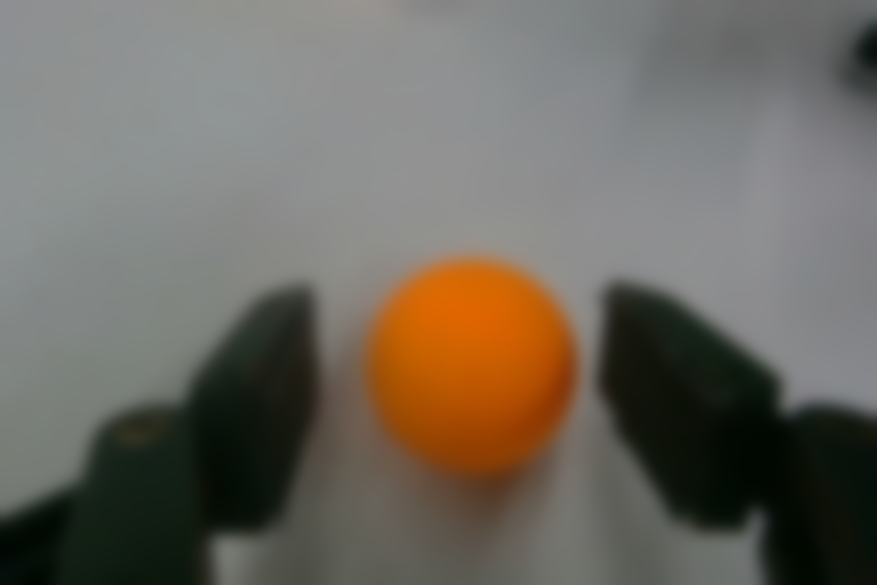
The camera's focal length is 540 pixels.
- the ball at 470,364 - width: 3.8 cm
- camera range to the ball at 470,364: 8.9 cm
